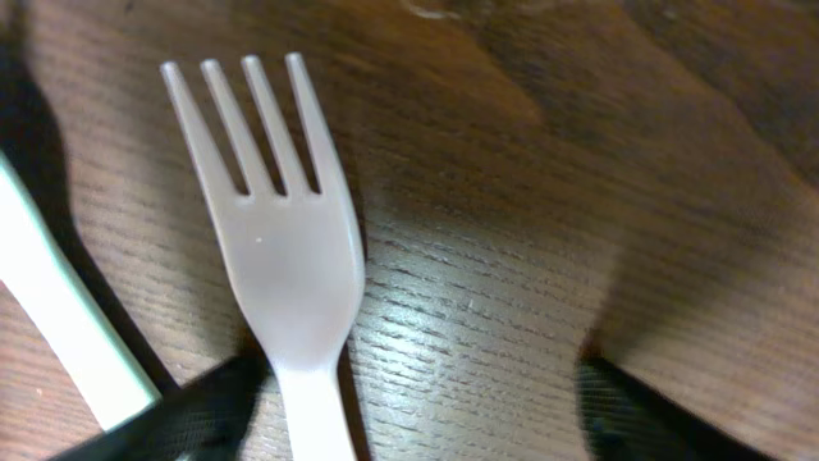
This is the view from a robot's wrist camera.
[INFO] wrist frame vert delta from the gripper axis to the white fork located at x=288, y=234 (millimeters; use signs: + is up): 37
[INFO] fingertip-to-white fork located at x=288, y=234 lateral offset (millimeters; use signs: + is left): 23
[INFO] measured depth of the white fork located at x=288, y=234 (millimeters): 79
